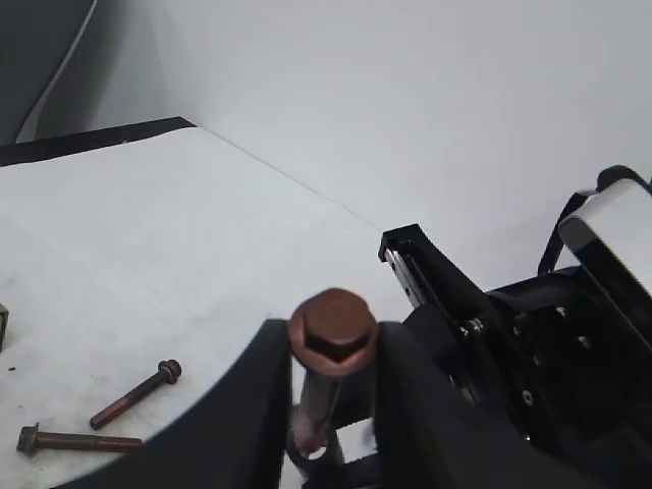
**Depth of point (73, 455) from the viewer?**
Point (73, 455) appears at a camera distance of 0.327m.

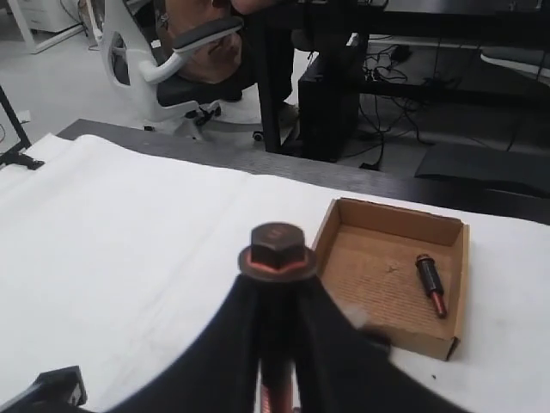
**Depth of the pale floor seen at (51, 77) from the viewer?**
The pale floor seen at (51, 77) appears at a camera distance of 2.605m.

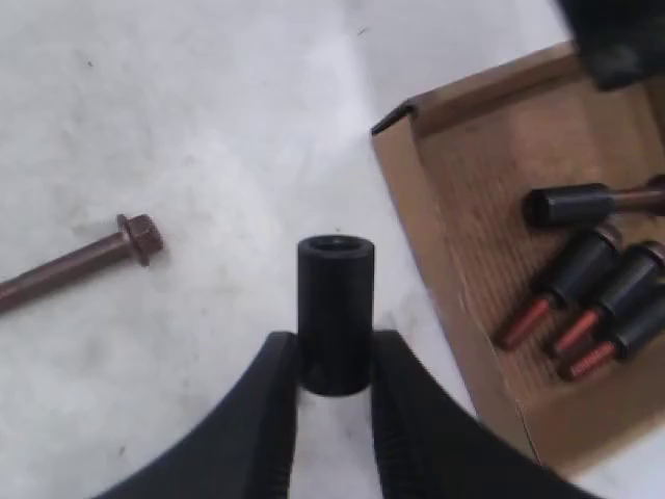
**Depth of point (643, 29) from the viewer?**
Point (643, 29) appears at a camera distance of 0.118m.

